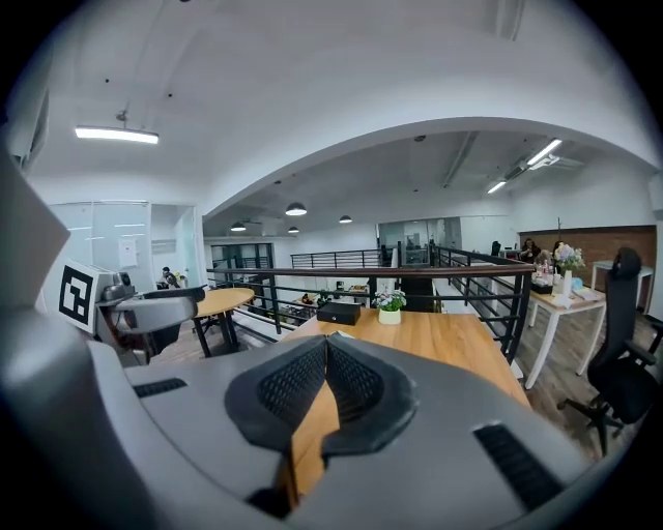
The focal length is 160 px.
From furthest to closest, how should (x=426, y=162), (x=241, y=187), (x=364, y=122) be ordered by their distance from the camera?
(x=426, y=162), (x=241, y=187), (x=364, y=122)

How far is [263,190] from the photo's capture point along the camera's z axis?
513.2 cm

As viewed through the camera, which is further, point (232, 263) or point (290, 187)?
point (232, 263)

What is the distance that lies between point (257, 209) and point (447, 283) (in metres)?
7.46

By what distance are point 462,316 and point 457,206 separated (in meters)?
6.42

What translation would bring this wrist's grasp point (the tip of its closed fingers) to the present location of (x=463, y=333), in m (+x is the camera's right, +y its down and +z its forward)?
(0.664, 0.303, 0.473)

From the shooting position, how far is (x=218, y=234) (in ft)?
17.65

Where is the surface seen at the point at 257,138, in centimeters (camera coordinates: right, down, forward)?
(-100.6, -174.2, 176.6)

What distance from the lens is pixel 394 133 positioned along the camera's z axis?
104.9cm

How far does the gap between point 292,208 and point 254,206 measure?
3.77 m

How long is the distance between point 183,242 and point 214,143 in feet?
8.11

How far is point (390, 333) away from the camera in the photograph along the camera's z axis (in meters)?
0.72

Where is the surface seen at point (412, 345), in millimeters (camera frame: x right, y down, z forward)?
(377, 378, 600)

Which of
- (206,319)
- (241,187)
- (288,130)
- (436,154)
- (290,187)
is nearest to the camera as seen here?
(288,130)

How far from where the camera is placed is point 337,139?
1.23 m

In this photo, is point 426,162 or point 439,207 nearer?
point 426,162

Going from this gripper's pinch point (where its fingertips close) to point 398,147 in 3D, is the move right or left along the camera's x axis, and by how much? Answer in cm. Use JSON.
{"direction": "right", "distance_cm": 171.1}

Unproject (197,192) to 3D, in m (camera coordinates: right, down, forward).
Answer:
(-2.820, -1.485, 2.617)

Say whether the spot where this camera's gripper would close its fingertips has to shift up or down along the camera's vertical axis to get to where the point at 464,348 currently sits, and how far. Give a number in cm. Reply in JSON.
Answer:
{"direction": "down", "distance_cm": 31.8}

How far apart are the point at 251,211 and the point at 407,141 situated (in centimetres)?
617.4

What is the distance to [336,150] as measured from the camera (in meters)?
1.33

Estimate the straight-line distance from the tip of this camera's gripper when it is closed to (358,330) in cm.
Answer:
77.9

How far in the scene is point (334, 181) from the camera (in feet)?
16.31

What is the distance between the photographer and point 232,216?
18.665ft

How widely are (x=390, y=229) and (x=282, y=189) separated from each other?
4.81 meters

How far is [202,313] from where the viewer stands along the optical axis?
112.4 centimetres

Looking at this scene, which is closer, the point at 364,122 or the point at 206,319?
the point at 364,122
